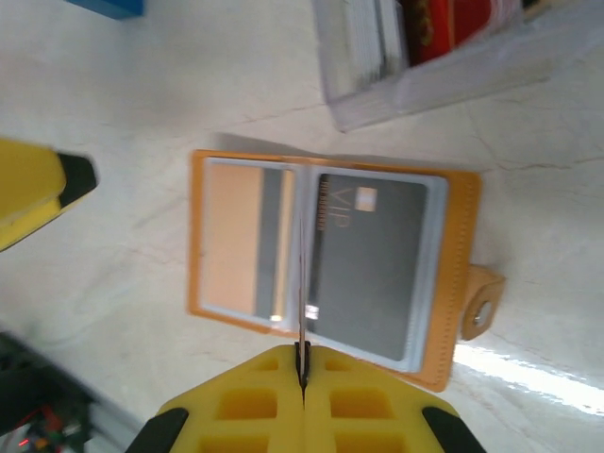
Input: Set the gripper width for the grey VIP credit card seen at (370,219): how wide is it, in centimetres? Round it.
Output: 5 cm wide.
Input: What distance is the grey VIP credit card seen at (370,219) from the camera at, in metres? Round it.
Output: 0.17 m or so.
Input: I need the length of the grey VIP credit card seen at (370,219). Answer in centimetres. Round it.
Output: About 9 cm.
